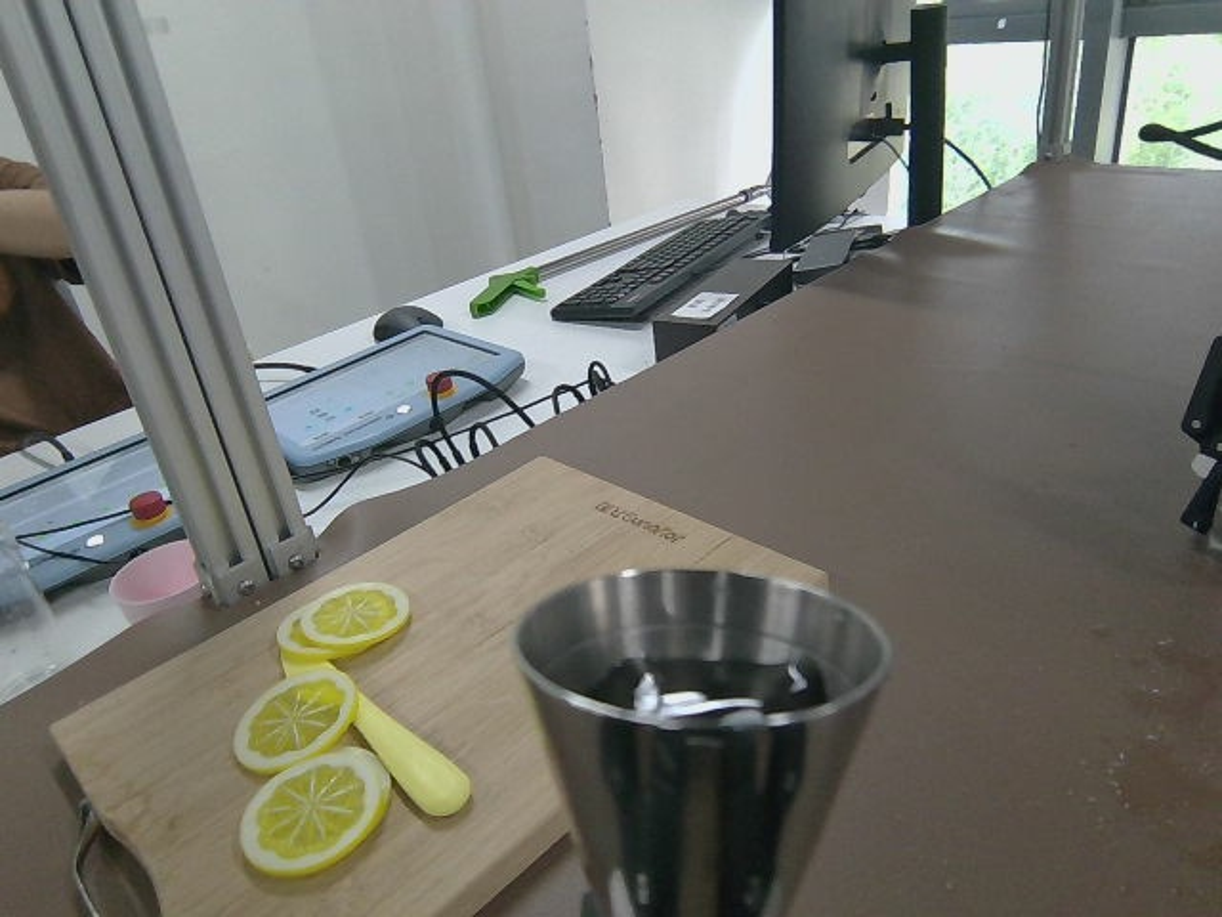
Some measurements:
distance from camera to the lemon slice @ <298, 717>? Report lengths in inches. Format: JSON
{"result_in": 16.3}
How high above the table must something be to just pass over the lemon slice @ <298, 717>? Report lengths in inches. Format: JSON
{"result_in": 1.1}
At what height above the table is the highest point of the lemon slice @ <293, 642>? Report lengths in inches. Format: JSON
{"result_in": 1.0}
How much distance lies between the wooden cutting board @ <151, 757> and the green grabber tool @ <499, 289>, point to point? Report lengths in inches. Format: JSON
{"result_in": 39.6}
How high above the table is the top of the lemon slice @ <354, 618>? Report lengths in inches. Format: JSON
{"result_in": 1.1}
